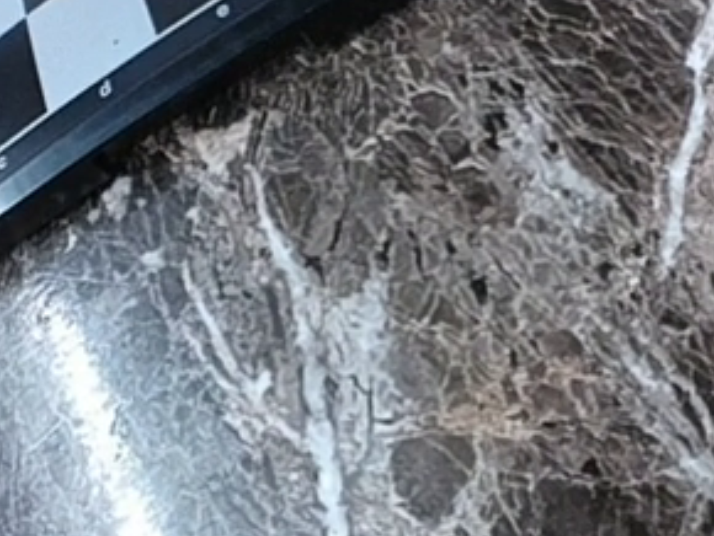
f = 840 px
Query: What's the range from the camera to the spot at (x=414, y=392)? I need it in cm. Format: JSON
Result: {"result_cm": 15.7}
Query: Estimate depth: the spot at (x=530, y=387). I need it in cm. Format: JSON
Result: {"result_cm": 15.0}
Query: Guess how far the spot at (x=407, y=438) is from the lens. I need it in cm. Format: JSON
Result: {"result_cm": 15.5}
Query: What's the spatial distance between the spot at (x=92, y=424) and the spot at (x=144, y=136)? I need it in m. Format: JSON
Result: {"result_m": 0.066}
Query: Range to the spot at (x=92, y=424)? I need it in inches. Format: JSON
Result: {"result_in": 7.1}
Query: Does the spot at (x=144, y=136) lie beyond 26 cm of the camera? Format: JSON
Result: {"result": false}
